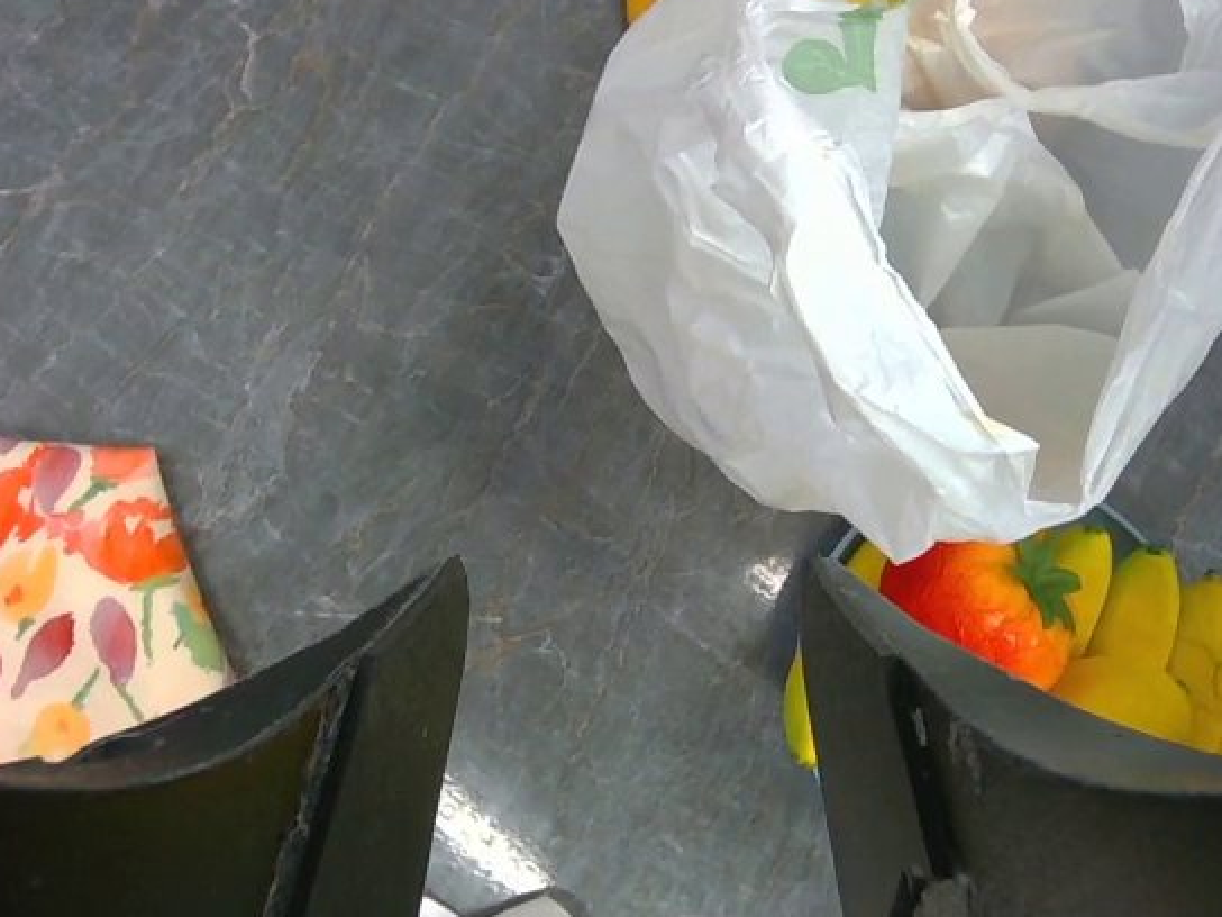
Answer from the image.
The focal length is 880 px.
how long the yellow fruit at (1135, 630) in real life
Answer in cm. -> It measures roughly 4.8 cm.
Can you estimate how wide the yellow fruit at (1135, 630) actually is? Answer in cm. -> Somewhere near 2.9 cm.
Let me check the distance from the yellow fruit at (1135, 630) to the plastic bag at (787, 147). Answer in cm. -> Best guess: 28.3 cm.
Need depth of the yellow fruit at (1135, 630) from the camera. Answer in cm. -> Its depth is about 36.0 cm.
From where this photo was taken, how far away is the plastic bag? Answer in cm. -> Maybe 18.0 cm.
